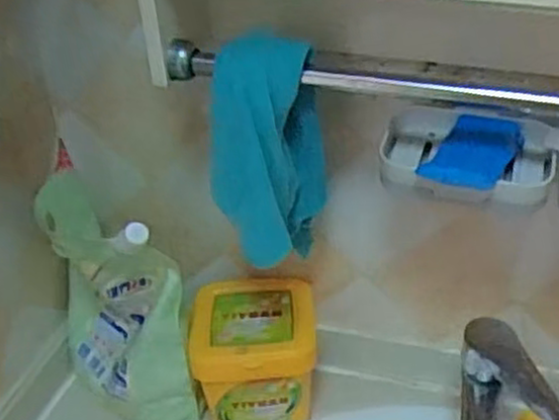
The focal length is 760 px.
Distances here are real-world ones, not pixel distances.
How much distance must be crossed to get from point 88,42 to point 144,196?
0.16 meters

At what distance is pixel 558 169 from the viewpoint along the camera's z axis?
1.770 ft

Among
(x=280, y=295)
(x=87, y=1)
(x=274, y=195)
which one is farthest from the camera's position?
(x=280, y=295)

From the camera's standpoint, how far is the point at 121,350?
76.0 cm

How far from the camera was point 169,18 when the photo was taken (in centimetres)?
55.3

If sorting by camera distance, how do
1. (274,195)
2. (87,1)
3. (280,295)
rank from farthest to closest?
(280,295)
(87,1)
(274,195)

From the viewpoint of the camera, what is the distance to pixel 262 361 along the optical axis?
0.68 meters

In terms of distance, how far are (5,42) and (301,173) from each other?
0.29 metres

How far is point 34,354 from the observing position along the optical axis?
763 millimetres

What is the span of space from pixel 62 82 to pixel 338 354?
1.263ft

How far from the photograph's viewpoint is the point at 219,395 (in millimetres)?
724

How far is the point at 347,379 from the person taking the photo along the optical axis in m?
0.80

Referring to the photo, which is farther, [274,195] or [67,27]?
[67,27]

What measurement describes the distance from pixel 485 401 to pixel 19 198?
459 millimetres

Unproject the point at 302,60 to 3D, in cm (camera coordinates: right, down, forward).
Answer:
(1.7, -10.6, 54.0)

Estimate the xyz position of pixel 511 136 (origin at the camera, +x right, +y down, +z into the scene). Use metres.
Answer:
(0.178, -0.057, 0.575)

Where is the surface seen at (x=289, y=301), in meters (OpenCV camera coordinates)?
(0.010, 0.089, 0.748)

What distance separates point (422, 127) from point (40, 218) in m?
0.33

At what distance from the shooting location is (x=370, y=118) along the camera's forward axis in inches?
26.12

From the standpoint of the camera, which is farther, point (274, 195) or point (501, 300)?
point (501, 300)

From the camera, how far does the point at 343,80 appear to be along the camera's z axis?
1.800 ft

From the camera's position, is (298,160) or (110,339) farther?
(110,339)

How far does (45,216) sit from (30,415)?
227 millimetres
